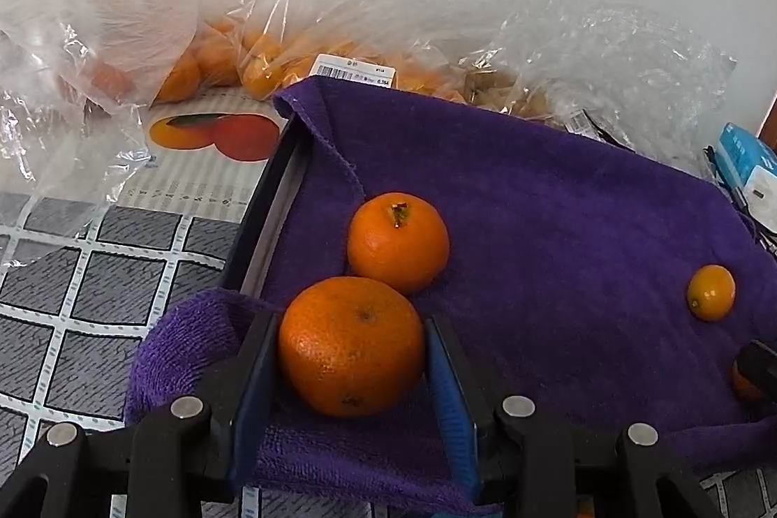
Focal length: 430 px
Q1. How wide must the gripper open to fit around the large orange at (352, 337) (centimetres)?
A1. about 3.7cm

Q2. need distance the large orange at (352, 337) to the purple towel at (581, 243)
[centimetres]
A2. about 18.2cm

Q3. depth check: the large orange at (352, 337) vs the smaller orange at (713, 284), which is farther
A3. the smaller orange

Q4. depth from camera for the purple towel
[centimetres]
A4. about 22.3cm

